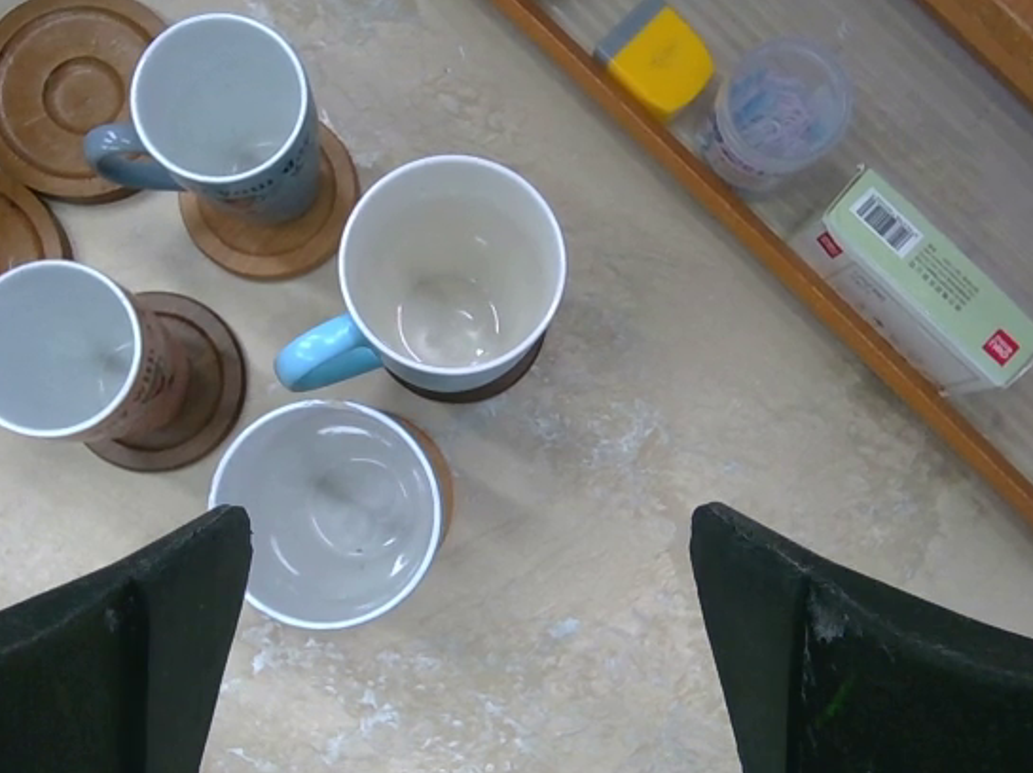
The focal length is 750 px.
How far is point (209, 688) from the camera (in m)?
0.13
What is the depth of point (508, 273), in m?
0.33
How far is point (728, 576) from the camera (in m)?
0.13
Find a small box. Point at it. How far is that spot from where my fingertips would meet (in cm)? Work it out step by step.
Where the fingertips would meet: at (469, 517), depth ≈ 15.0 cm
Small box: at (903, 275), depth ≈ 33.2 cm
Forward = object depth − fingertip depth = 33.2 − 15.0 = 18.2 cm
Right of the fingertips ≈ 19.4 cm
Down from the fingertips ≈ -8.9 cm
Distance = √(forward² + right² + down²) = √(18.2² + 19.4² + (-8.9)²) = 28.1 cm
